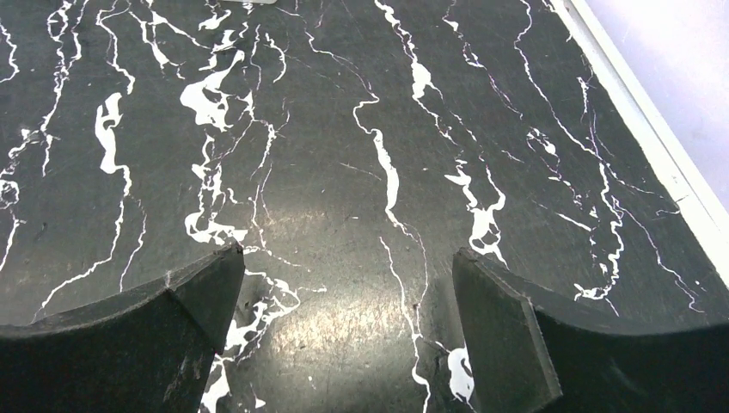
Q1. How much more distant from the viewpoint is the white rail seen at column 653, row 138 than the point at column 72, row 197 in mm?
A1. 32 millimeters

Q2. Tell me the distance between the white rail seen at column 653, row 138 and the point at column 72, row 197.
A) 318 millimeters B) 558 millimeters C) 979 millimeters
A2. A

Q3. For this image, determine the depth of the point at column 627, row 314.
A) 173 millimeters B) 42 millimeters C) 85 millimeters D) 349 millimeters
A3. A

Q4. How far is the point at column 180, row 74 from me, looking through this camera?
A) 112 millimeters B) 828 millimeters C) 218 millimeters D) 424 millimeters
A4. C

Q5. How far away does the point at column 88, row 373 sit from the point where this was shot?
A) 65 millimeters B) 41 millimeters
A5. A

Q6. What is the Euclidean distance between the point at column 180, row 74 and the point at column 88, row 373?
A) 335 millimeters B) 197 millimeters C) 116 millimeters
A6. B

